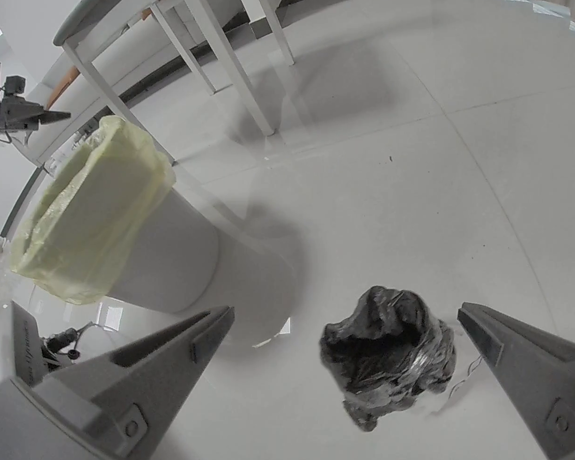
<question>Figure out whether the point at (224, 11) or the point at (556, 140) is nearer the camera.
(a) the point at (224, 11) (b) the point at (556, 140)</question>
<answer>(b) the point at (556, 140)</answer>
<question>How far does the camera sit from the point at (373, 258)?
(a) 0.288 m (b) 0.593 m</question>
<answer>(a) 0.288 m</answer>
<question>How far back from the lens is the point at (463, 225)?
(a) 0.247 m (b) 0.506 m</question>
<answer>(a) 0.247 m</answer>
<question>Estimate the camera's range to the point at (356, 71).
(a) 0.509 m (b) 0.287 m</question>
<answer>(a) 0.509 m</answer>
